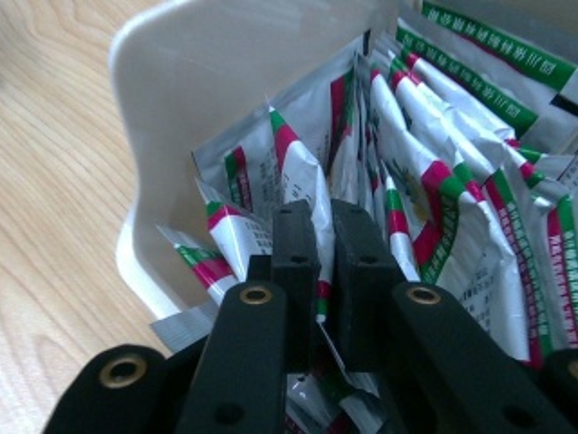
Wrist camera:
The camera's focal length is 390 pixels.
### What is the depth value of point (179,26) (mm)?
It's about 84 millimeters away.

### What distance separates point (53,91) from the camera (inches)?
Close to 8.5 inches.

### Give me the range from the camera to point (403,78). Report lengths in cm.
12.6 centimeters, roughly.

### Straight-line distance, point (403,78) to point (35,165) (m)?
Best guess: 0.176 meters.

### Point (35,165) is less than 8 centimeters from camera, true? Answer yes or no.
No.

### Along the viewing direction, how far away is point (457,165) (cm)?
It's about 9.7 centimeters away.

